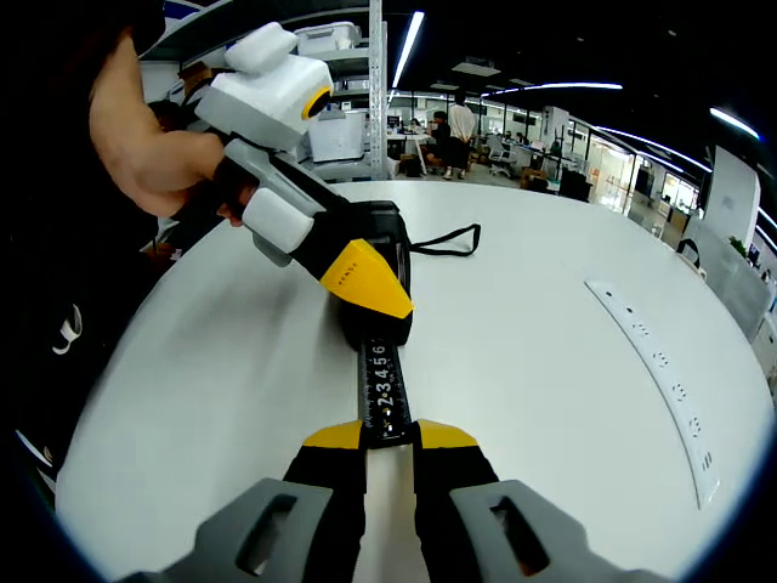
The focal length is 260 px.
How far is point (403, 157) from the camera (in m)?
3.789
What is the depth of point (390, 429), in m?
0.109
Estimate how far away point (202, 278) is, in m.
0.254
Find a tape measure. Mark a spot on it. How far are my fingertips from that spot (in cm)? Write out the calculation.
Where the fingertips would meet: at (400, 417), depth ≈ 12.5 cm
Tape measure: at (384, 406), depth ≈ 12.0 cm
Ahead = object depth - fingertip depth = 12.0 - 12.5 = -0.5 cm
Right of the fingertips ≈ -0.8 cm
Down from the fingertips ≈ -0.9 cm
Straight-line distance = √(ahead² + right² + down²) = √((-0.5)² + (-0.8)² + (-0.9)²) = 1.3 cm
